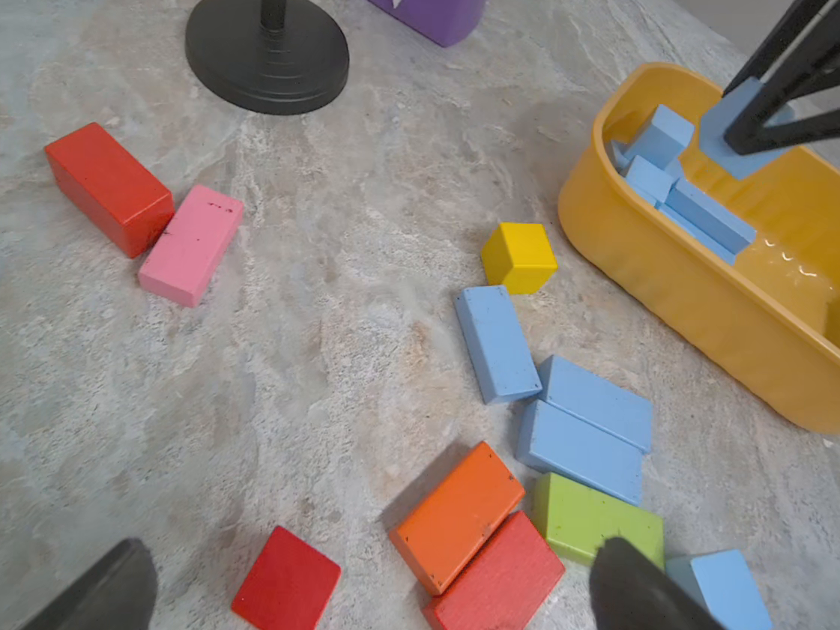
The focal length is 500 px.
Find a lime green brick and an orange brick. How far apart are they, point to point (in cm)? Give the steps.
Lime green brick: pixel (578, 518), depth ≈ 22.6 cm
Orange brick: pixel (449, 526), depth ≈ 21.1 cm
Offset across the image ≈ 6.0 cm
Depth offset = 22.6 − 21.1 = 1.5 cm
Distance = √(offset across the image² + depth offset²) = √(6.0² + 1.5²) = 6.2 cm
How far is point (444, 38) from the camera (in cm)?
39.6
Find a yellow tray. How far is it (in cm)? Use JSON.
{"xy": [838, 317], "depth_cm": 34.9}
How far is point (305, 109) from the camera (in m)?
0.328
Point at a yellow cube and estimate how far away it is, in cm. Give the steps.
Position in the image: (518, 258)
Edges: (482, 257), (555, 259)
Size in the image = √((555 − 482)² + (259 − 257)²) = 73 px
Real size ≈ 4.1 cm
Depth = focal length × real size ÷ size in the image = 500 × 4.1 ÷ 73 = 28.1 cm
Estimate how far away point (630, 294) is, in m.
0.319
